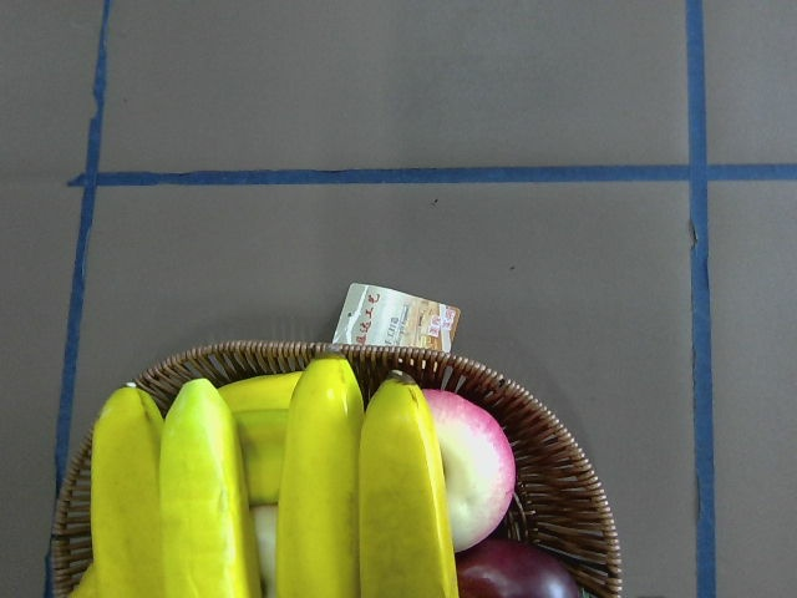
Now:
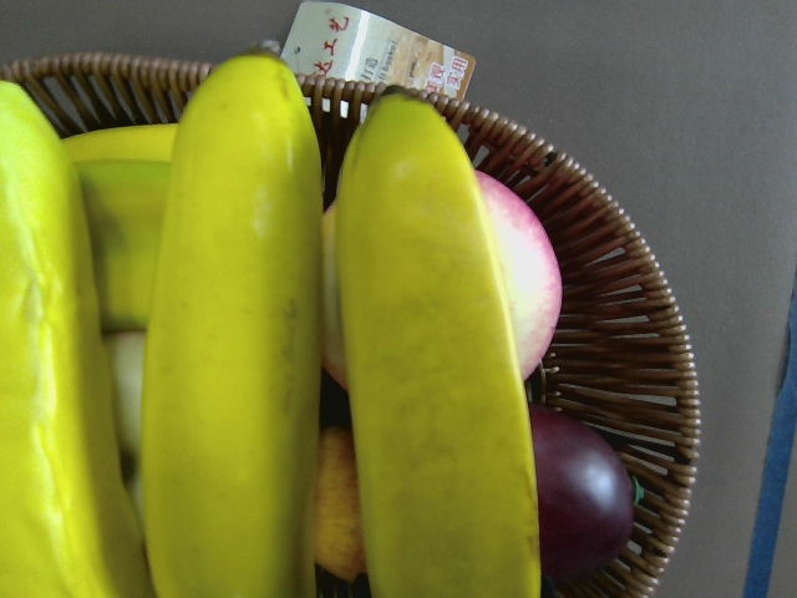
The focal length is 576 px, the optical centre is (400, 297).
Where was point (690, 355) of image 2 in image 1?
[606, 502]
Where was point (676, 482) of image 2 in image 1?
[609, 590]
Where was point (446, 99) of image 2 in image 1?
[436, 352]
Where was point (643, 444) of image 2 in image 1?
[588, 564]
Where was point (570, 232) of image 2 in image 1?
[523, 423]
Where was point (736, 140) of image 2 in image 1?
[637, 347]
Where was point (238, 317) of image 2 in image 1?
[324, 504]
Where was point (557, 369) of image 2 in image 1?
[533, 512]
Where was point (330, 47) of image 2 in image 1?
[369, 313]
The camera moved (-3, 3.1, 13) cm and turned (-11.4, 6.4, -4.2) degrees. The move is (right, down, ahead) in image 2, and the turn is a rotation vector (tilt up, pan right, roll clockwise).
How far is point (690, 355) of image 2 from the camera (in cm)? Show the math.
In image 1: (606, 502)
Lens distortion: small
Without the rotation = (606, 502) rotated by (11.4, -6.4, 4.2) degrees = (517, 387)
Disparity in x = 517 - 690 = -173 px
Pixels from centre = 517 - 400 = 117 px
Depth = (focal length * move right - pixels from centre * move ahead) / disparity = (576 * (-3) - 117 * 13) / (-173) = (-1728 - 1521) / (-173) = -3249 / (-173) = 18.8 cm
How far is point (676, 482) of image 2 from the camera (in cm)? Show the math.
In image 1: (609, 590)
Lens distortion: small
Without the rotation = (609, 590) rotated by (11.4, -6.4, 4.2) degrees = (510, 462)
Disparity in x = 510 - 676 = -166 px
Pixels from centre = 510 - 400 = 110 px
Depth = (focal length * move right - pixels from centre * move ahead) / disparity = (576 * (-3) - 110 * 13) / (-166) = (-1728 - 1430) / (-166) = -3158 / (-166) = 19.0 cm
